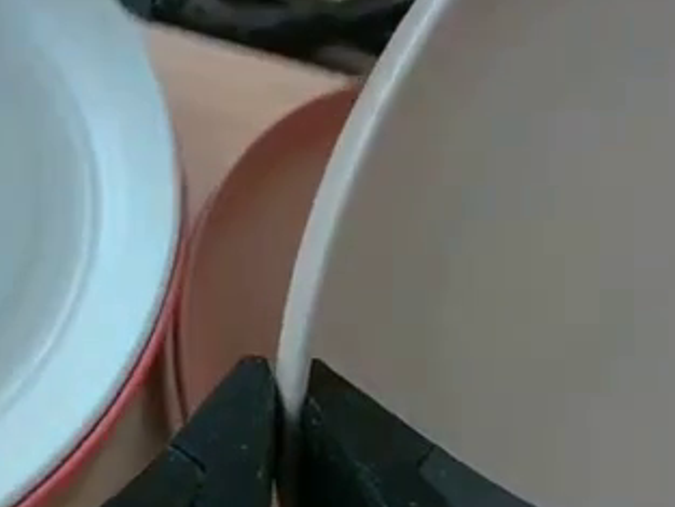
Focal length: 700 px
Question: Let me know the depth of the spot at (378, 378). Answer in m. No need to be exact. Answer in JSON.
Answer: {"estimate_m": 0.12}

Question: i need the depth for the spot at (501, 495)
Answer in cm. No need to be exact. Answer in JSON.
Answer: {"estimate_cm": 7}

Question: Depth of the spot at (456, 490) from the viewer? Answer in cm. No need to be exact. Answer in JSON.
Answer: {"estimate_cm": 7}

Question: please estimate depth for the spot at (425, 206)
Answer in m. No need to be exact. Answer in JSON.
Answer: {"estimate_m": 0.12}

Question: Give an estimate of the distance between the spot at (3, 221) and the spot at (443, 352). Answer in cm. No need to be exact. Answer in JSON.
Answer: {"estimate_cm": 11}

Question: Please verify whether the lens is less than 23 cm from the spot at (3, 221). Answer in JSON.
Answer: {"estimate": true}

